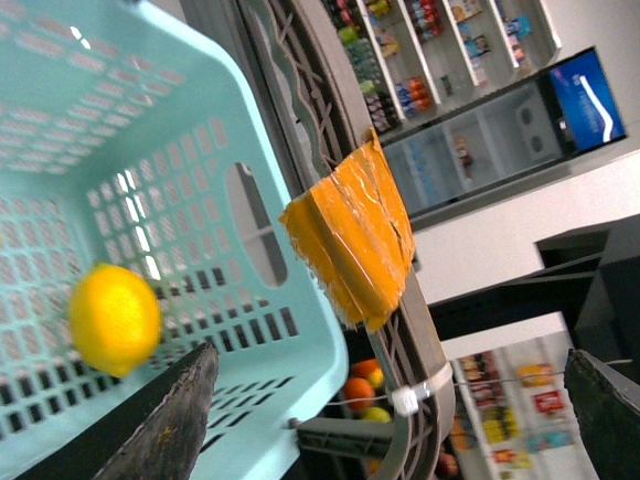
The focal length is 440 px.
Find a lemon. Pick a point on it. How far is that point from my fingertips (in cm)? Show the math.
Where the fingertips would meet: pixel (390, 361), depth ≈ 10.2 cm
Lemon: pixel (114, 308), depth ≈ 33.8 cm
Forward = object depth - fingertip depth = 33.8 - 10.2 = 23.6 cm
Right of the fingertips ≈ -19.3 cm
Down from the fingertips ≈ 0.9 cm
Straight-line distance = √(forward² + right² + down²) = √(23.6² + (-19.3)² + 0.9²) = 30.5 cm
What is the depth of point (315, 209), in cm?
13.2
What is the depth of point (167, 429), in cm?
7.8
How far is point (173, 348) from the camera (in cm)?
40.2
